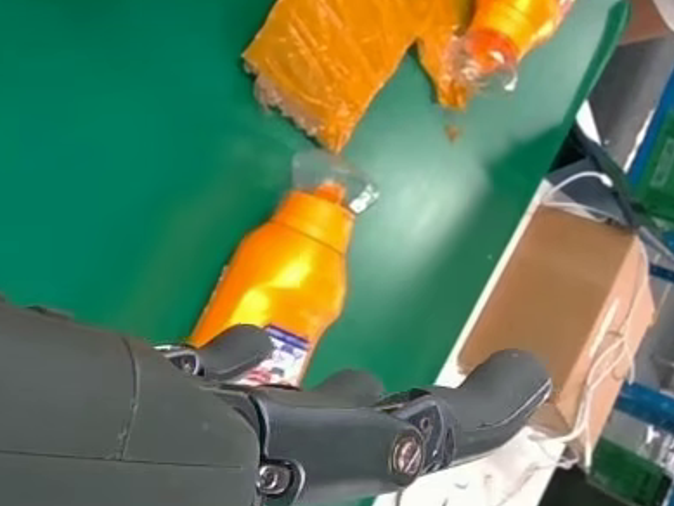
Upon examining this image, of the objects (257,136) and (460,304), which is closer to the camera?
(257,136)

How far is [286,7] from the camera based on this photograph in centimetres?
42.9

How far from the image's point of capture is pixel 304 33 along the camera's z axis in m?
0.445

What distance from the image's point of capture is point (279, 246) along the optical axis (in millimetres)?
443

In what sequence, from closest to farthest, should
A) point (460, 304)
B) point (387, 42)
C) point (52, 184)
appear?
1. point (52, 184)
2. point (387, 42)
3. point (460, 304)

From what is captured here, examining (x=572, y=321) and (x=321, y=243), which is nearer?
(x=321, y=243)

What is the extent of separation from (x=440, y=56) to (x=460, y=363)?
1.121 ft

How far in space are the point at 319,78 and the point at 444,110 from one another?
16.4 centimetres

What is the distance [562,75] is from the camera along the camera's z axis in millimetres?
740

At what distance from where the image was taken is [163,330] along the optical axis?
45.3cm

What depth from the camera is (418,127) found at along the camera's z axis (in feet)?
1.905

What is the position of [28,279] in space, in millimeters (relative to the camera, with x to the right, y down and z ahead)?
(-153, 13, 376)

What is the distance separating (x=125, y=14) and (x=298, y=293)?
0.587 feet

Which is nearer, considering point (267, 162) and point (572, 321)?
point (267, 162)

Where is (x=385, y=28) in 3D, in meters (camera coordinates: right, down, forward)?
(0.033, -0.152, 0.497)

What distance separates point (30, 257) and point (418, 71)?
314mm

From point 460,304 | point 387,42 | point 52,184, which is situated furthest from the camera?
point 460,304

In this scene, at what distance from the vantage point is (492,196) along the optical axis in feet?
2.323

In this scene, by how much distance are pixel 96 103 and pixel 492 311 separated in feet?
1.689

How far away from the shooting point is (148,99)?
0.389 metres

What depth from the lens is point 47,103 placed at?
1.149 feet

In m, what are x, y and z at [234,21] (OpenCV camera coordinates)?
(-0.057, -0.130, 0.414)

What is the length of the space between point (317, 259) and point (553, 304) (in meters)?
0.392
